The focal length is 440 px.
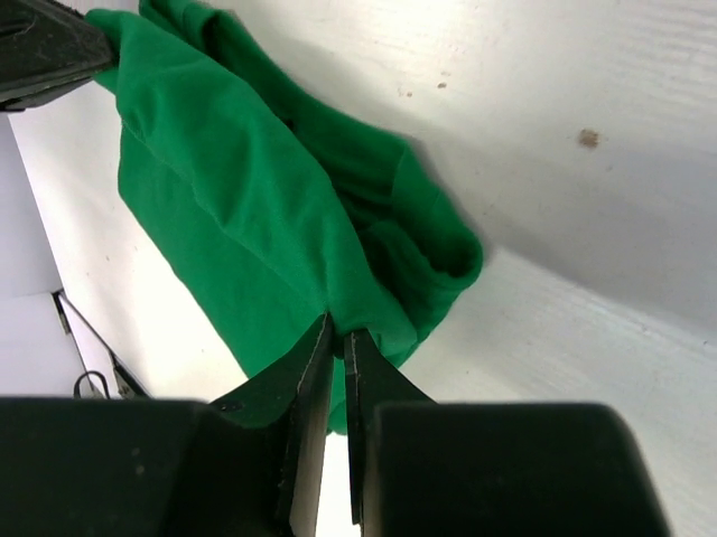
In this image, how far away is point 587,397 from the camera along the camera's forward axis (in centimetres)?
16.8

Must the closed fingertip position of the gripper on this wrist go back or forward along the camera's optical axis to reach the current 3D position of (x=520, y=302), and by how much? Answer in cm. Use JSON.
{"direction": "forward", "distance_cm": 2.4}

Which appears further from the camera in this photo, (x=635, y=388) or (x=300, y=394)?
(x=635, y=388)

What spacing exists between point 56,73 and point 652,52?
0.234 m

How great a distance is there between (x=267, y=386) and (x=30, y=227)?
808 millimetres

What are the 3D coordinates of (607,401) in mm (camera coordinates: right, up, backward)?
(94, -47, -164)

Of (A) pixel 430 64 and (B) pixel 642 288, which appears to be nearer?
(B) pixel 642 288

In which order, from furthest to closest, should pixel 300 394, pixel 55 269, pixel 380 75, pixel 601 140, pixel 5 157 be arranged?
pixel 55 269 > pixel 5 157 > pixel 380 75 > pixel 601 140 > pixel 300 394

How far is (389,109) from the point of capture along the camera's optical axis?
181 mm

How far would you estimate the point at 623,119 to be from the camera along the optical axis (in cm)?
12.8

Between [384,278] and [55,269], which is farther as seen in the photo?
[55,269]

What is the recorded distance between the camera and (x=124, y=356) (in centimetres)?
64.2

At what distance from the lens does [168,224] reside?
0.918 ft

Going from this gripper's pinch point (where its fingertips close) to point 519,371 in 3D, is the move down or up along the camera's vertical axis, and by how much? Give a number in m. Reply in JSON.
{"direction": "down", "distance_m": 0.024}

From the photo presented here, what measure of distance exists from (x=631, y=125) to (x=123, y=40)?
20.9 centimetres

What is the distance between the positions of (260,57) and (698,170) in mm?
187

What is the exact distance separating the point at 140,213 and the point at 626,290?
0.294 m

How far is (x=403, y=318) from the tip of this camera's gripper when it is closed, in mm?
29

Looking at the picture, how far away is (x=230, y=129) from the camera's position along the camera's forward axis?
0.594ft

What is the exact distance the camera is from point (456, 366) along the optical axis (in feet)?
0.682

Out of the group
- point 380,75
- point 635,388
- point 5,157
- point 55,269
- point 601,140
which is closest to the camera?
point 601,140

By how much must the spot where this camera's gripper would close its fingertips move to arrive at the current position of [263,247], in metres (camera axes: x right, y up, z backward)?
(-0.032, 0.028, -0.026)

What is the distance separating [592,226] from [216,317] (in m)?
0.208

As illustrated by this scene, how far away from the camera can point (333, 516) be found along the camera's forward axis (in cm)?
32.8

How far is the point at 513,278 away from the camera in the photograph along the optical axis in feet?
0.562

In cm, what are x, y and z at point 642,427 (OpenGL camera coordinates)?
(10.3, -5.6, -15.8)

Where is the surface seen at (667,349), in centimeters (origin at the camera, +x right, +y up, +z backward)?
(10.2, -2.5, -14.3)
